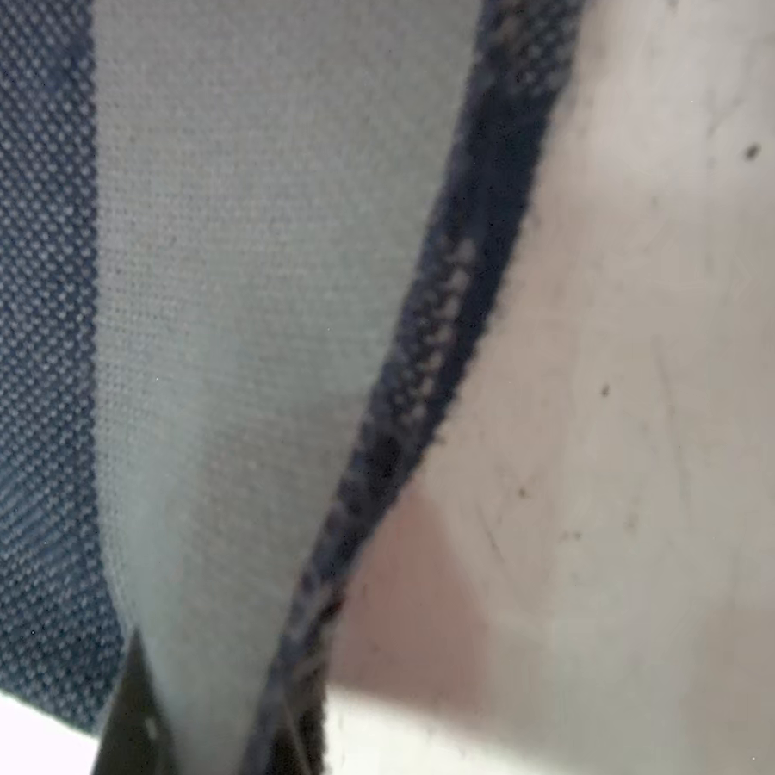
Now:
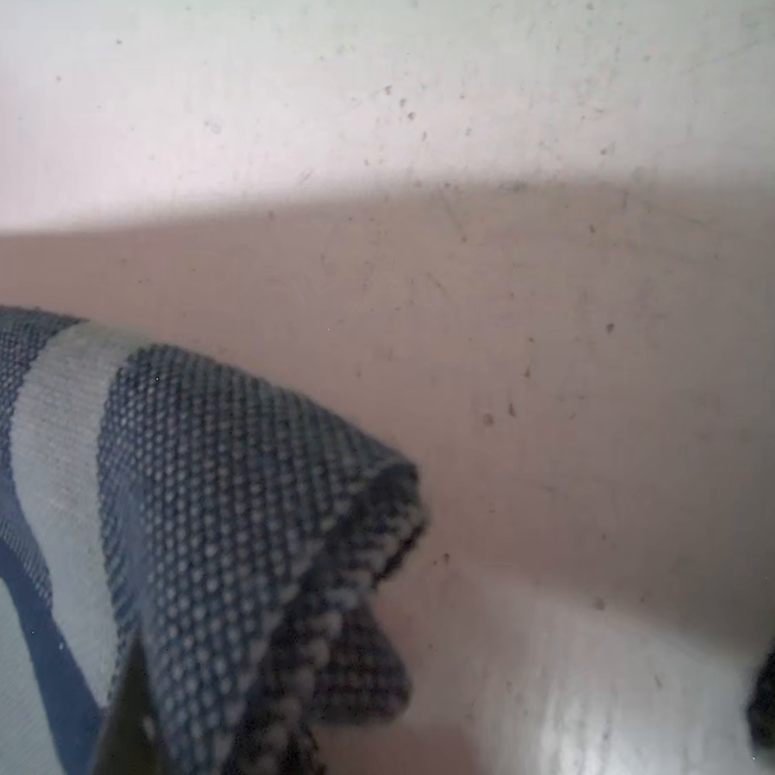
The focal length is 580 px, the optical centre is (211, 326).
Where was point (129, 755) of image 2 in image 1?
on the gripper
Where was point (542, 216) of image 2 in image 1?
out of view
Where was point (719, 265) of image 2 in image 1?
out of view
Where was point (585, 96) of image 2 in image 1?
out of view
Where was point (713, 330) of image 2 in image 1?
out of view
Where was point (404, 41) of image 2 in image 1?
out of view
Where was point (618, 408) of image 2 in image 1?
out of view
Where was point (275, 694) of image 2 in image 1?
on the gripper
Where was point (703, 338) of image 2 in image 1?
out of view
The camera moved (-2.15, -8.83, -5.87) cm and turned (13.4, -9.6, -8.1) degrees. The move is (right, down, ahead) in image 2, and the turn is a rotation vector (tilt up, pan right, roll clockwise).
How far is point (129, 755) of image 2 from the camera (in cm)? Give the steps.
Same point in image 1: it moves with the camera, so can't triangulate
Depth ~ 6.6 cm
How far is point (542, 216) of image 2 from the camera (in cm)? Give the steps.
Same point in image 1: out of view, so can't triangulate
Depth ~ 14.9 cm
